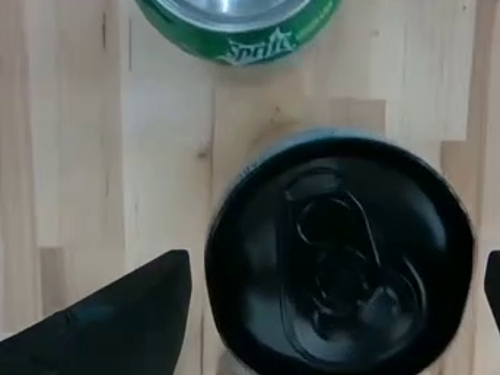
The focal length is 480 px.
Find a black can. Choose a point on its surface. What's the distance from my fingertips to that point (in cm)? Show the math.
Where the fingertips would meet: at (351, 274), depth ≈ 10.9 cm
Black can: at (340, 247), depth ≈ 9.3 cm
Ahead = object depth − fingertip depth = 9.3 − 10.9 = -1.6 cm
Right of the fingertips ≈ -0.4 cm
Down from the fingertips ≈ -0.8 cm
Total distance = √(ahead² + right² + down²) = √((-1.6)² + (-0.4)² + (-0.8)²) = 1.8 cm
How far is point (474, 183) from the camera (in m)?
0.253
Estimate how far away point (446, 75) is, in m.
0.243
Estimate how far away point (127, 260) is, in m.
0.246
